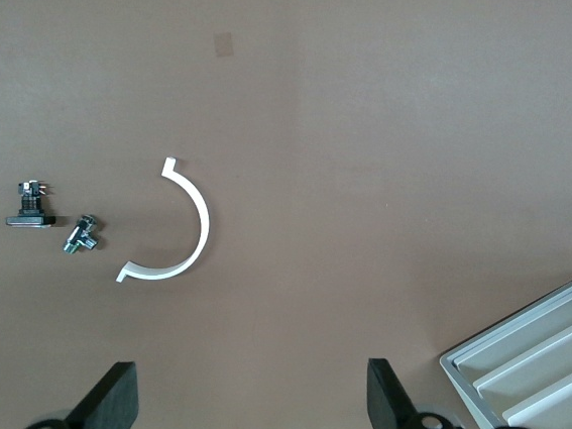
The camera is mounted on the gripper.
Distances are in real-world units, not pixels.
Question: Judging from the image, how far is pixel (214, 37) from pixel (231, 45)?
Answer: 2.5 centimeters.

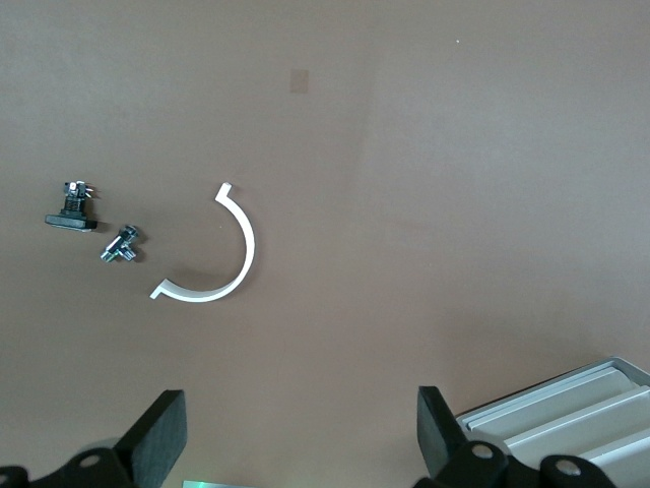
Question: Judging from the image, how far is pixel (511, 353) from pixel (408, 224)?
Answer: 27.0 centimeters.

